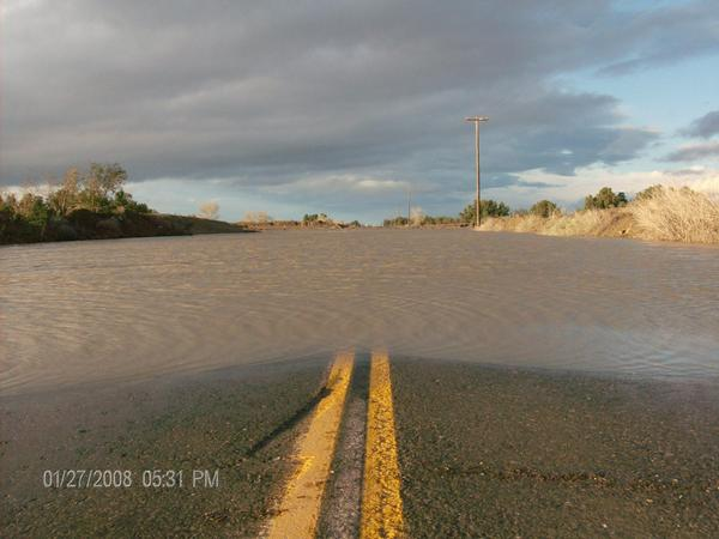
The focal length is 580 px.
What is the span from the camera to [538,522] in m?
2.45

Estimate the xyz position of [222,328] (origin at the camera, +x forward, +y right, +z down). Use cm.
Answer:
(725, -172, 74)

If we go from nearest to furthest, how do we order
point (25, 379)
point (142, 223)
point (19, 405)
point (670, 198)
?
1. point (19, 405)
2. point (25, 379)
3. point (670, 198)
4. point (142, 223)

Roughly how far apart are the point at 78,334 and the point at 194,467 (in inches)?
184

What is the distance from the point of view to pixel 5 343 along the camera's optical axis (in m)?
6.62

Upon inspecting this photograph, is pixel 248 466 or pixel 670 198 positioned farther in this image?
pixel 670 198

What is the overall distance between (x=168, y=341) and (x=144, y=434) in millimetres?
3031

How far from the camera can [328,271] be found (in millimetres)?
14555

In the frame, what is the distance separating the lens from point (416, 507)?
2.60m

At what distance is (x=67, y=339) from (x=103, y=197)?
5431 centimetres

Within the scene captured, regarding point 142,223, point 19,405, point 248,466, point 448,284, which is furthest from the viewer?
point 142,223

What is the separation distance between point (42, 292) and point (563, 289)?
9.79 meters

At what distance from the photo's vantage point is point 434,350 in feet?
19.5

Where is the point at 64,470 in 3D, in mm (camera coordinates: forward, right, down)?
(3143, -1605, 1091)

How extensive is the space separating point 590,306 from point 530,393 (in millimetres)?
4675

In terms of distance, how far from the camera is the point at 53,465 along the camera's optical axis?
3.21 meters

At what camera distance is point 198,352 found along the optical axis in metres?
6.03

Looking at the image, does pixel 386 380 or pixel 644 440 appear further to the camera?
pixel 386 380

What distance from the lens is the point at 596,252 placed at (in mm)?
19609

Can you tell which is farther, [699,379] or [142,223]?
[142,223]

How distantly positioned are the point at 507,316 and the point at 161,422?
201 inches

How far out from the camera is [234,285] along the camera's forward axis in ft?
38.5

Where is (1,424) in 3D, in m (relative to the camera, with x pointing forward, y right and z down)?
(3.89, -2.40, 1.04)
